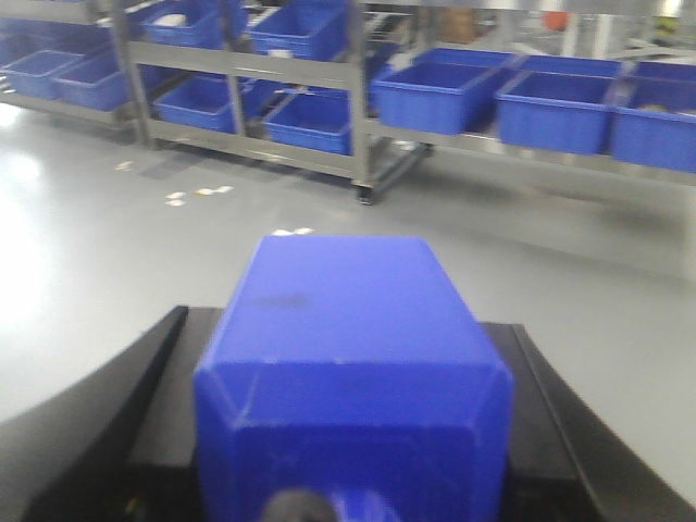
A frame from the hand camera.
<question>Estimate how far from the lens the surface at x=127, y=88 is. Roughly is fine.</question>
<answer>Approx. 2.9 m</answer>
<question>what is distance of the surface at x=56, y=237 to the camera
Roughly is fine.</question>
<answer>Approx. 2.2 m</answer>
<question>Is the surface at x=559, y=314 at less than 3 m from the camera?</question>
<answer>Yes</answer>
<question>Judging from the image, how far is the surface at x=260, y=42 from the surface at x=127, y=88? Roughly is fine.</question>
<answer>Approx. 1.0 m</answer>
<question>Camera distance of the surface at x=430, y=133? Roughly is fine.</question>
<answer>Approx. 2.1 m</answer>
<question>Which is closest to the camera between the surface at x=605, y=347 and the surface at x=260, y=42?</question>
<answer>The surface at x=605, y=347</answer>
